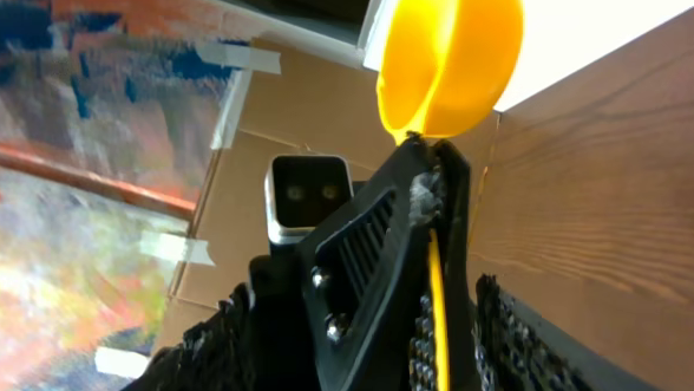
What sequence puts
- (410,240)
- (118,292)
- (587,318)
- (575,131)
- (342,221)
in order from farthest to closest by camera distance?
(118,292) > (575,131) > (587,318) > (342,221) > (410,240)

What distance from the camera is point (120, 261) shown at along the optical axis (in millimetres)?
805

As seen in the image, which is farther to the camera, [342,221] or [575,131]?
[575,131]

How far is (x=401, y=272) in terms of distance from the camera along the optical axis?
4.02 inches

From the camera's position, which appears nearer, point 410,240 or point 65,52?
point 410,240

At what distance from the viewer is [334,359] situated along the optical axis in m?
0.118

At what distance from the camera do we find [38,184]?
2.632 feet

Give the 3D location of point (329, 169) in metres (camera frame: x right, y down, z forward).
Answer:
(-0.009, -0.014, 0.200)

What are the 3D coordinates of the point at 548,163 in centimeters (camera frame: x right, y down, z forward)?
(34.5, -5.5, 65.0)

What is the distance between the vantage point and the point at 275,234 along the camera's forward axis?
181 millimetres

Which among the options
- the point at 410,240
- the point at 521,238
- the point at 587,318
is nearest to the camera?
the point at 410,240

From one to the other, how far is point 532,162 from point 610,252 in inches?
10.50

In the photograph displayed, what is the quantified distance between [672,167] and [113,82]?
0.983 m

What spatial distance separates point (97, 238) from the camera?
31.69 inches

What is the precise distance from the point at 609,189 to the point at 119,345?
925 millimetres

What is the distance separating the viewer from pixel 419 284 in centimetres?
10.4

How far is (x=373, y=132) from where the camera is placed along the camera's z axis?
86.1 centimetres

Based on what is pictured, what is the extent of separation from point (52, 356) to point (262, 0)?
876 mm

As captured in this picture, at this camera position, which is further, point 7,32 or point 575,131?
point 7,32

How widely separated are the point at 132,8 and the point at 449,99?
0.970m

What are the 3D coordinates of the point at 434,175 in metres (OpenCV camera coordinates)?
(0.022, -0.005, 0.096)

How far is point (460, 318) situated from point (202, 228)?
0.784 metres

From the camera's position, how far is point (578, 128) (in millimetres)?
594
